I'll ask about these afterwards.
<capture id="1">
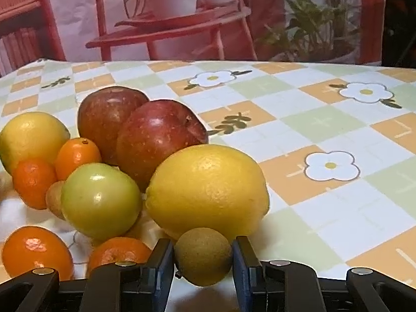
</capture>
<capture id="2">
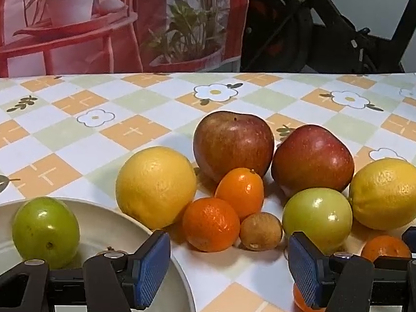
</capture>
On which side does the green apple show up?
Right.

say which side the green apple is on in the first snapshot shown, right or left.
Left.

